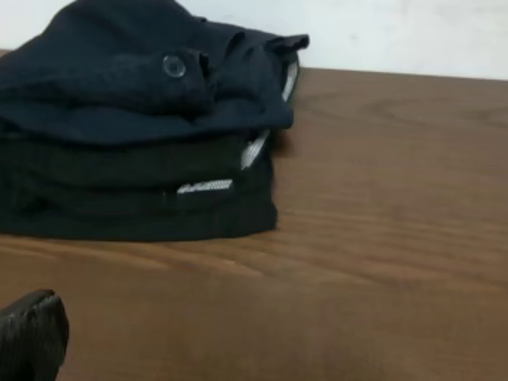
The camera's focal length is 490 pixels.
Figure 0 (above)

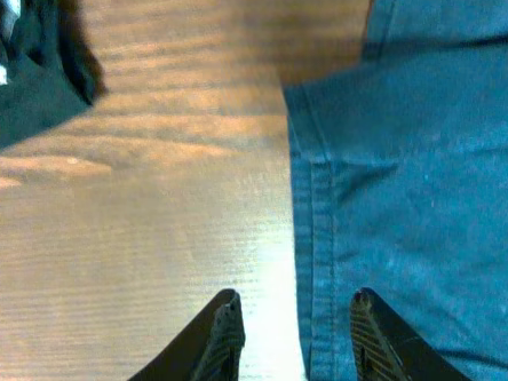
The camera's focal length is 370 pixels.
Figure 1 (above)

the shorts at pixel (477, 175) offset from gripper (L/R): 0.096 metres right
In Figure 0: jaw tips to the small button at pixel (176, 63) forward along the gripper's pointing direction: 0.283 metres
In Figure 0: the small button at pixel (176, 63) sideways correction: 0.091 metres left
